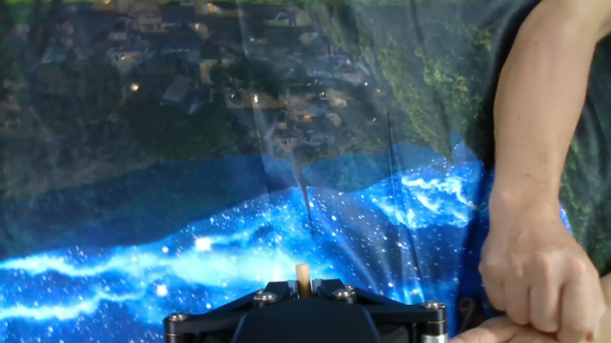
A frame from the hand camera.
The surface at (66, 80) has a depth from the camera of 38 cm.
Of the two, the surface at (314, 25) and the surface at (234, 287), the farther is the surface at (314, 25).
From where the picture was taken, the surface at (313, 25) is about 49 cm away.
